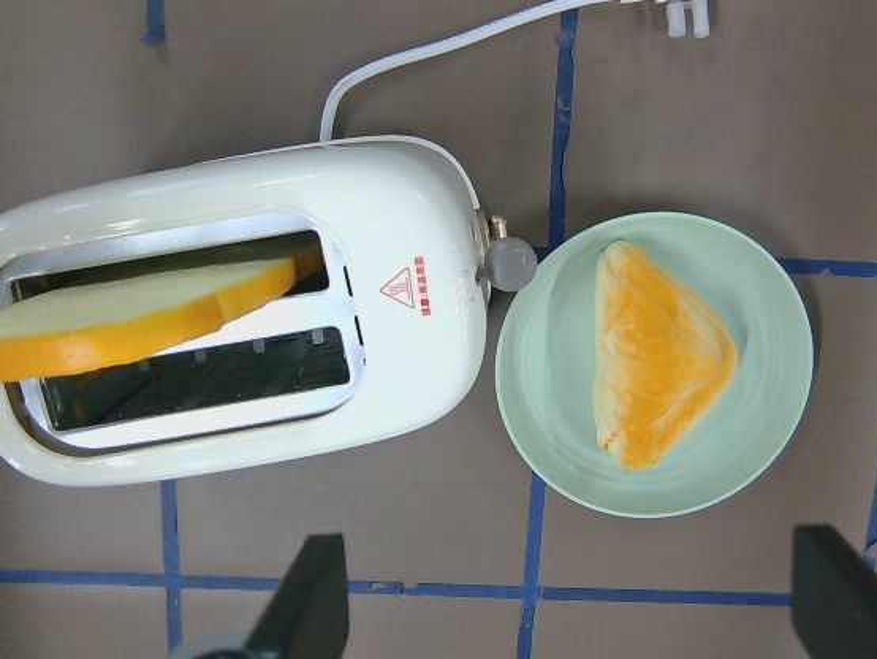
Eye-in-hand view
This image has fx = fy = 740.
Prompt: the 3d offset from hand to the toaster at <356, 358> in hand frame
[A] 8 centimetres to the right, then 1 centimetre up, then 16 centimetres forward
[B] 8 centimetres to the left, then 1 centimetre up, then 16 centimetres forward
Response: B

